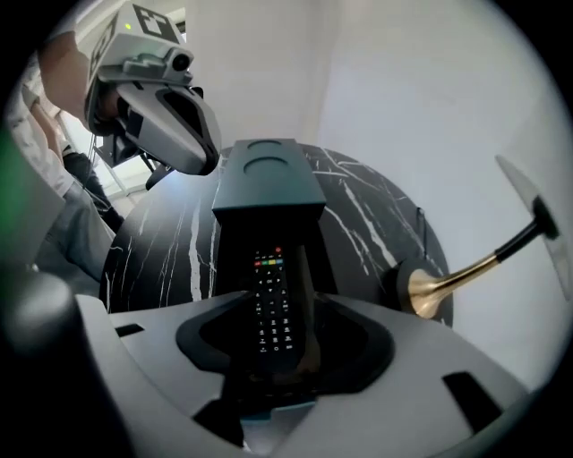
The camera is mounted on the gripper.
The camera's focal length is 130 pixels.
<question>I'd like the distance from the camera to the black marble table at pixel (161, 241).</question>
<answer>19.8 centimetres.</answer>
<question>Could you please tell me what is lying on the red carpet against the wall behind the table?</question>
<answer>There's no red carpet there; the wall is plain white.</answer>
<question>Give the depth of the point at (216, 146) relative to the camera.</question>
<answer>9.2 centimetres.</answer>
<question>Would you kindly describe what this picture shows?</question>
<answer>A gripper's jaws are around a black remote control with a teal box just beyond it on a dark, white-veined round table, while a person holds another gripper device at the upper left.</answer>
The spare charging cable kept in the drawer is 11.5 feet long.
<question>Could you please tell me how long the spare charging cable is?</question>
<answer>11.5 feet</answer>
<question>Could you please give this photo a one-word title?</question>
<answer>Robotics</answer>
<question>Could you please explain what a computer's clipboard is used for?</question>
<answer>It temporarily stores copied or cut data so that it can be pasted elsewhere.</answer>
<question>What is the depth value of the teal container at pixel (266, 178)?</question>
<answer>20.0 centimetres.</answer>
